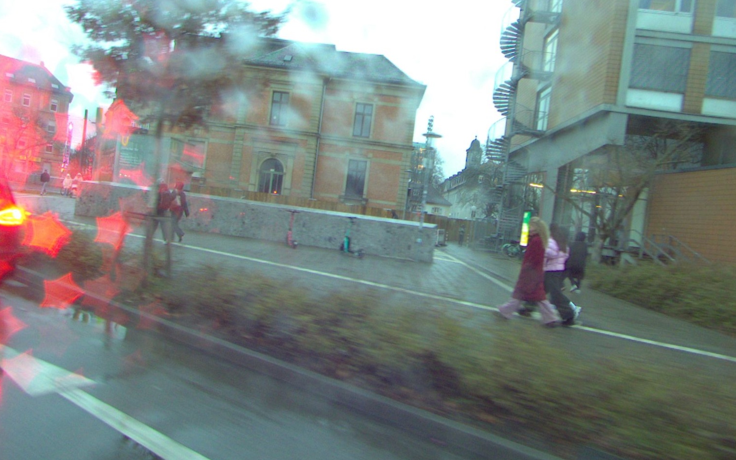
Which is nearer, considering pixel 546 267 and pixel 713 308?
pixel 546 267

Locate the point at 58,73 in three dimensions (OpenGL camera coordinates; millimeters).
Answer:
(-8194, 3991, -12272)

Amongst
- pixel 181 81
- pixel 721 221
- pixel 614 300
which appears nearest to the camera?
pixel 181 81

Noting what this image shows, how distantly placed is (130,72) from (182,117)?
128 cm

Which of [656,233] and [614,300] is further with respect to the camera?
[656,233]

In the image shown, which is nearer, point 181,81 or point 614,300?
point 181,81

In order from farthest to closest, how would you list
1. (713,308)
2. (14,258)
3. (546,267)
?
(713,308), (546,267), (14,258)

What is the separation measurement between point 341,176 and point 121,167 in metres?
15.0

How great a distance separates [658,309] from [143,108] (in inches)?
490

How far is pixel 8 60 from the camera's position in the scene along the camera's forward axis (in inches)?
457

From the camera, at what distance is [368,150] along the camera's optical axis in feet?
117

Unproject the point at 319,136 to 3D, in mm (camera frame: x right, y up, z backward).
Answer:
(-3565, 6518, -34810)

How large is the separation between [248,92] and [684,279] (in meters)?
11.4

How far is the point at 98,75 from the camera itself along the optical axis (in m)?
6.41

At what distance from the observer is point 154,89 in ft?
22.5

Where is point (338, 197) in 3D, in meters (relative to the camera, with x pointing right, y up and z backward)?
(-2.23, 2.28, -35.61)

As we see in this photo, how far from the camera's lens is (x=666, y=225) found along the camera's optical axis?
24119 millimetres

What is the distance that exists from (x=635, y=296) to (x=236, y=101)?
38.3ft

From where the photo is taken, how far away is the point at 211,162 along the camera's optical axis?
35714 mm

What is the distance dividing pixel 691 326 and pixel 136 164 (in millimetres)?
26367

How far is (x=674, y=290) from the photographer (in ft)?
40.5

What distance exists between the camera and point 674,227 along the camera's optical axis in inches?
928

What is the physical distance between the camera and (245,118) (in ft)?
114
